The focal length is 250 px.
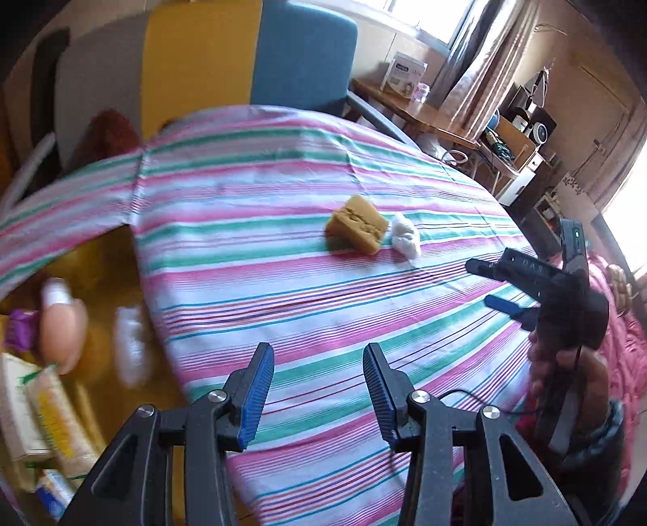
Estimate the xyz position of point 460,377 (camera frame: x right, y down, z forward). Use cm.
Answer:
(17.1, 11.4, 24.7)

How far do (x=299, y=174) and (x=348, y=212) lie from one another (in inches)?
4.76

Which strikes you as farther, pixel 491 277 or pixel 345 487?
pixel 491 277

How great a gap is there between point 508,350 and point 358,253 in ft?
0.923

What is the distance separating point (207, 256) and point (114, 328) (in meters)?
0.126

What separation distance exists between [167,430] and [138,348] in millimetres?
125

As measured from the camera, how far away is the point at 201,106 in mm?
600

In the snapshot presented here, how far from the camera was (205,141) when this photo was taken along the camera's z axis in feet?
1.047

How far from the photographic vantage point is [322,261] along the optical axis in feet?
0.943

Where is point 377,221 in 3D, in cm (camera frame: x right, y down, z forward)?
(7.7, -7.9, 30.9)

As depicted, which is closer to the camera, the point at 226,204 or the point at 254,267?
the point at 254,267

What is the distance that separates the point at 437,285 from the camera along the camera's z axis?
320mm

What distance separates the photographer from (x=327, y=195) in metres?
0.355

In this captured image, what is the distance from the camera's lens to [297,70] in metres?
0.621

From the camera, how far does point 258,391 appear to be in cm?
8.2

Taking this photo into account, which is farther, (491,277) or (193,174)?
(193,174)

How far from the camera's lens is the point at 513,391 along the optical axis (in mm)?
250
